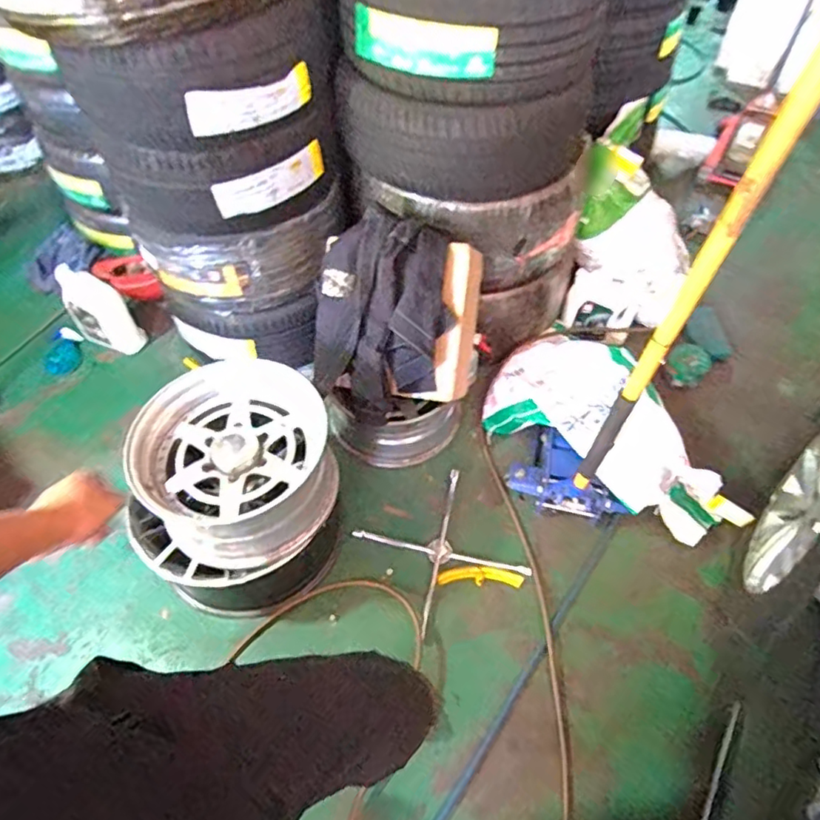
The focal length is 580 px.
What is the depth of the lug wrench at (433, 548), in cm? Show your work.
Edges: (449, 474), (522, 583)
Actual span across the line of sight ≈ 37.0 cm
Span in the image = √((522 − 449)² + (583 − 474)²) = 131 px
Depth = focal length × actual span / span in the image = 580 × 37.0 / 131 = 163.8 cm
